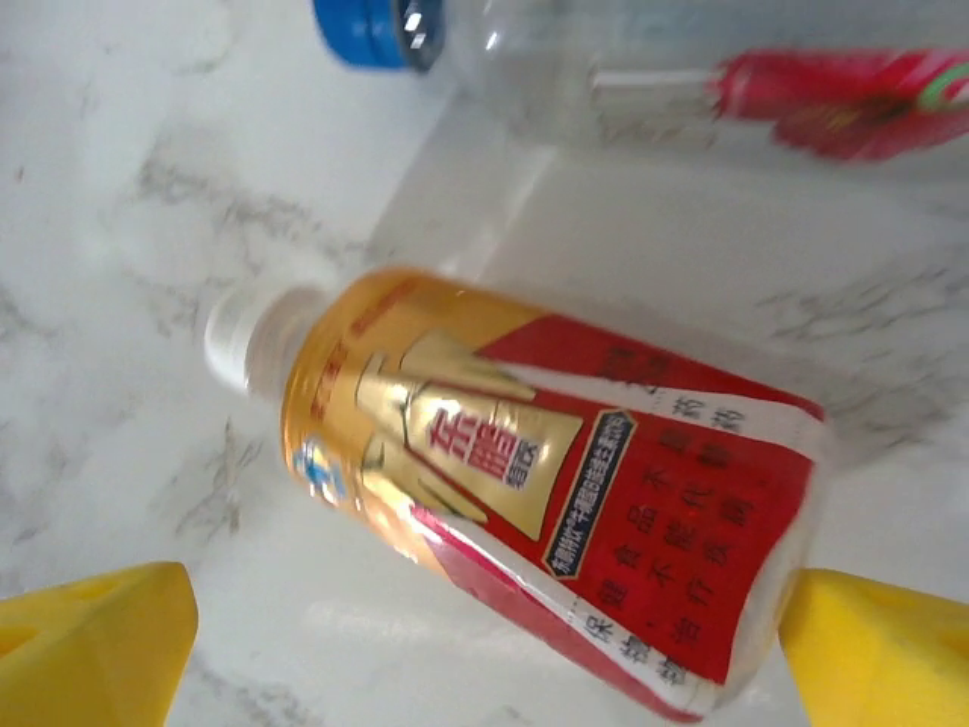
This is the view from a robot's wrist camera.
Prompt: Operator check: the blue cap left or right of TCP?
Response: left

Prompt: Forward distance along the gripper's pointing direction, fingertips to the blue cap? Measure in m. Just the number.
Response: 0.085

